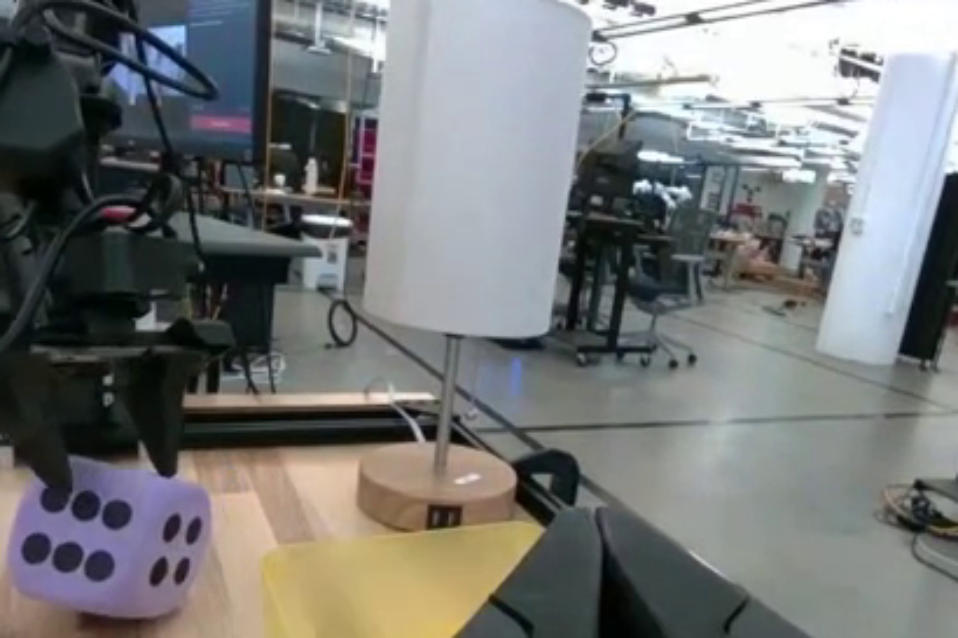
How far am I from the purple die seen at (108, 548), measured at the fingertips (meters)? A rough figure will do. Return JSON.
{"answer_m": 0.40}
